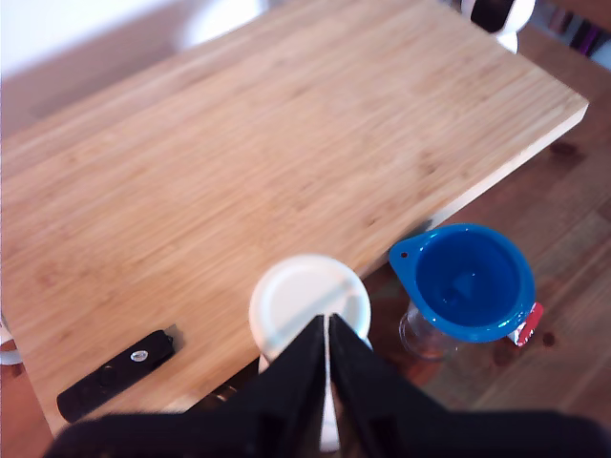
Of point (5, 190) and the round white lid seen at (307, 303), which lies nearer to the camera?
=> the round white lid seen at (307, 303)
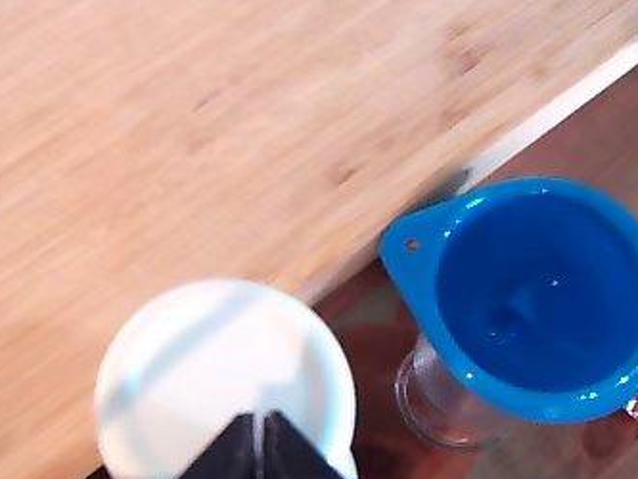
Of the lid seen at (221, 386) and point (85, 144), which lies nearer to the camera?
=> the lid seen at (221, 386)
